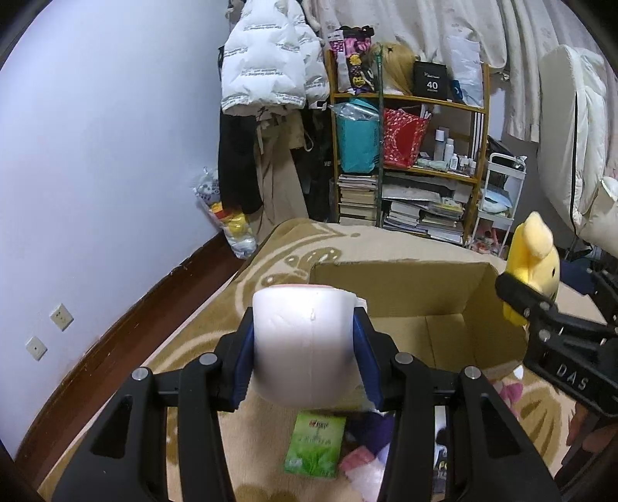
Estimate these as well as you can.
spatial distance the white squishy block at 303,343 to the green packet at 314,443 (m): 0.185
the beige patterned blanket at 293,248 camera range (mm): 536
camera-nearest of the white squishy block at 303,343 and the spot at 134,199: white squishy block at 303,343
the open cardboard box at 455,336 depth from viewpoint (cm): 28.4
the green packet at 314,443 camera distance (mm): 184
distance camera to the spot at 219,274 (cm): 121.9
